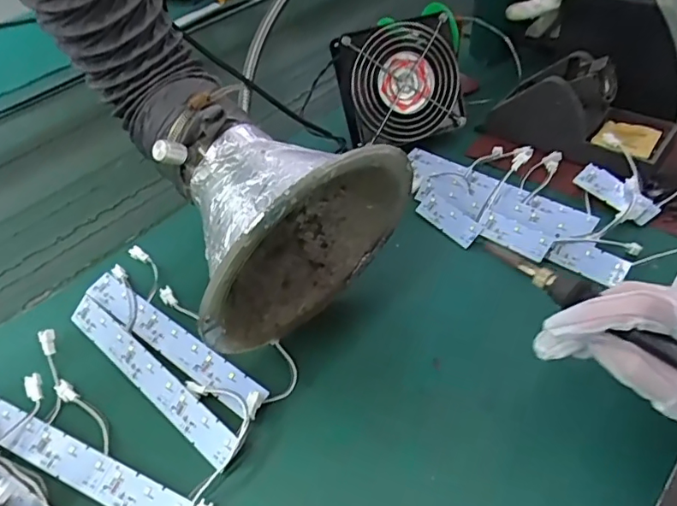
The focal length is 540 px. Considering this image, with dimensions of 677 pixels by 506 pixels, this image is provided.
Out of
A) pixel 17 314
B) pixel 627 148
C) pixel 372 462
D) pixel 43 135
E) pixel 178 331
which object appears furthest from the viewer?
pixel 43 135

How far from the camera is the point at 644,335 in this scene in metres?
0.297

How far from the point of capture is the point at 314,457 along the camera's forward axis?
366 millimetres

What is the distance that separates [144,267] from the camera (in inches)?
19.10

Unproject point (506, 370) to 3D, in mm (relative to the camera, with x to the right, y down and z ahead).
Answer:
(127, 89, 411)

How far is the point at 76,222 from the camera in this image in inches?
21.86

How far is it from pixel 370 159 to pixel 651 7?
435 millimetres

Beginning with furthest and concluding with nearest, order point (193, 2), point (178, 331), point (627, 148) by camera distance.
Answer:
point (193, 2)
point (627, 148)
point (178, 331)

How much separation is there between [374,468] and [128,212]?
360mm

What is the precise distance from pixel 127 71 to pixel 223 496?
294mm

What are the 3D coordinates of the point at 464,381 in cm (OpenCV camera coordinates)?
(9.5, 9.7, 40.8)

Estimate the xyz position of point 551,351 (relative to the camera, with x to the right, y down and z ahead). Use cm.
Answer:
(13.4, 6.2, 34.0)

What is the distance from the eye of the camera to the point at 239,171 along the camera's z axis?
0.344 metres

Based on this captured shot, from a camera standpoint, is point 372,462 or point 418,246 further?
point 418,246

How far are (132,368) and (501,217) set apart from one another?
32.9 cm

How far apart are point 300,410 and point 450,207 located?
0.767 ft

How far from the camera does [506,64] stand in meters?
0.751

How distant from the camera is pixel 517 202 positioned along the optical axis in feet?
1.644

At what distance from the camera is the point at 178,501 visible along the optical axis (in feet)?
1.093

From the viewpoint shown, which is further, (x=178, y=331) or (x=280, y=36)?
(x=280, y=36)

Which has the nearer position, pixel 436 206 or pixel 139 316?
pixel 139 316

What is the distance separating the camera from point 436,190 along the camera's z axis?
515 mm

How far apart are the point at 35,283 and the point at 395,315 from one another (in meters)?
0.331
